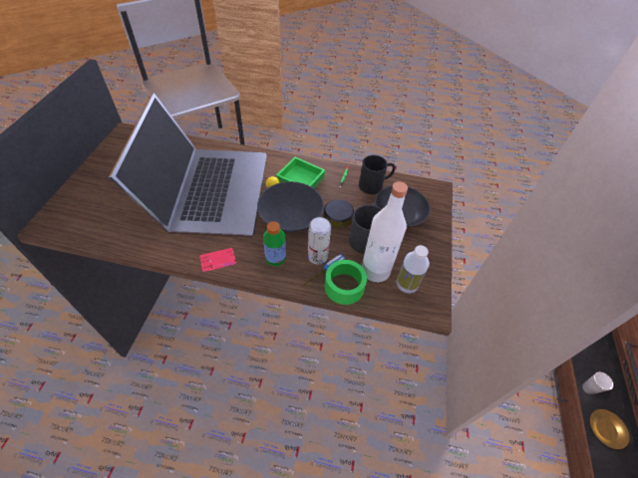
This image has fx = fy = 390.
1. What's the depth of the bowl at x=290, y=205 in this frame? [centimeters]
112.9
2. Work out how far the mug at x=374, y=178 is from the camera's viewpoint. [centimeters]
112.6
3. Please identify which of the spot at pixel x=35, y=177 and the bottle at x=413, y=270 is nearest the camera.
bottle at x=413, y=270
